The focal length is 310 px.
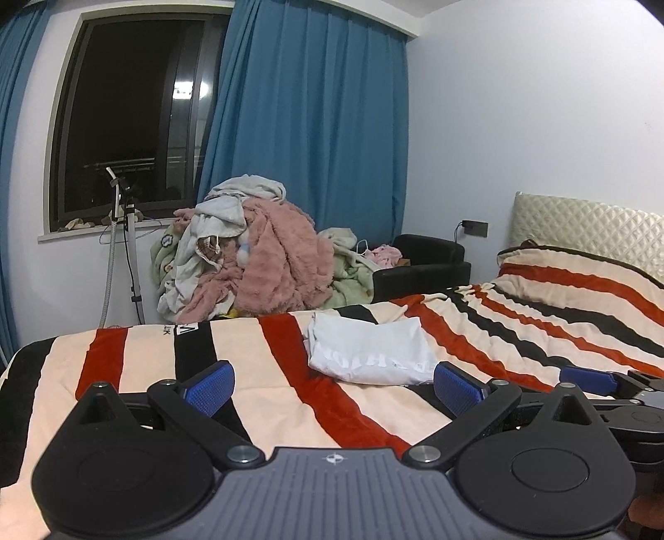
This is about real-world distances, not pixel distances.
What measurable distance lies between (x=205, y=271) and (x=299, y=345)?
33.72 inches

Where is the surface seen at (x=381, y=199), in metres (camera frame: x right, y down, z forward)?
(0.331, -0.676, 2.216)

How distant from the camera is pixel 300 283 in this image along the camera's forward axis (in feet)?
4.647

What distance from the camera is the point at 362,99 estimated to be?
1931 mm

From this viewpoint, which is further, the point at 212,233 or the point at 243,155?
the point at 243,155

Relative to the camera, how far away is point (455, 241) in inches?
74.83

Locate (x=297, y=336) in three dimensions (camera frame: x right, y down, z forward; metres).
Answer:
(-0.091, 0.106, 0.723)

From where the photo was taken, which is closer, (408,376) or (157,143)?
(408,376)

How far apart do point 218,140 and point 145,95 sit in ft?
2.156

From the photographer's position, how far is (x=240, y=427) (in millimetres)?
387

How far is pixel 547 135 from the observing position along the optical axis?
121.1cm

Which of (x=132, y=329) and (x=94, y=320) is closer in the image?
(x=132, y=329)

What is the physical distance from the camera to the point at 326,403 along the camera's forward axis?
1.607 ft

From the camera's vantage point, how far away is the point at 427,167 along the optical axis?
202.5 centimetres

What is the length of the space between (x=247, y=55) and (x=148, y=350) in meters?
1.832

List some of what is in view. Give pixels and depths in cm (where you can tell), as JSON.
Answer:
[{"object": "white garment", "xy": [372, 351]}, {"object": "black armchair", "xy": [428, 266], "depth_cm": 161.9}, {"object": "garment steamer pole", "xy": [131, 249], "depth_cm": 125.5}, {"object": "quilted headboard", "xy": [581, 224], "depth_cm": 109.1}]

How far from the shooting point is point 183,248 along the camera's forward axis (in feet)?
4.353

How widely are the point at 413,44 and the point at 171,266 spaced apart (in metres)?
2.422
